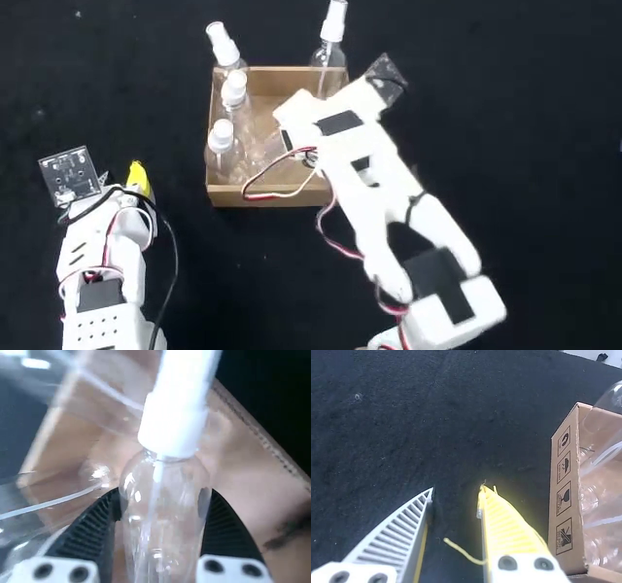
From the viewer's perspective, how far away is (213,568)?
79mm

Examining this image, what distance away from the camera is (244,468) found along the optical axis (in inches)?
5.31

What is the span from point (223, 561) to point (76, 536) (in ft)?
0.19

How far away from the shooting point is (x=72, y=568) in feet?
0.25

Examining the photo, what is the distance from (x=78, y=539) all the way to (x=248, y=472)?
101 mm

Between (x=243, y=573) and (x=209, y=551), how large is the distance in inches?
0.60

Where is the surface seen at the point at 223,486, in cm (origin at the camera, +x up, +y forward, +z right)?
(-1.3, 14.4, 4.2)

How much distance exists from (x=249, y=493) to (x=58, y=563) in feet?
0.36

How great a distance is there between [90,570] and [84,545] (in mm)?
15

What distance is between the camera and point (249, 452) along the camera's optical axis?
0.430ft

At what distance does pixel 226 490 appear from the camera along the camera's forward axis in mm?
143

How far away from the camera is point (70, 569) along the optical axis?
7.5 cm

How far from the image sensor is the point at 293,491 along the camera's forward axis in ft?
0.41

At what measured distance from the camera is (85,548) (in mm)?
88

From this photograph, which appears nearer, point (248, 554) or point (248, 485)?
point (248, 554)

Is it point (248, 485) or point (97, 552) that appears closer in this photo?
point (97, 552)

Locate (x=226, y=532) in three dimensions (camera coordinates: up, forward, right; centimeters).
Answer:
(-2.9, 9.6, 2.9)

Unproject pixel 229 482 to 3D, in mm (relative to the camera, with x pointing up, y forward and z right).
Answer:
(-10, 141, 45)

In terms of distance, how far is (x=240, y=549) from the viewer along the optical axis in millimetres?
86

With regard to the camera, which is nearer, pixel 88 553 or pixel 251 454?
pixel 88 553
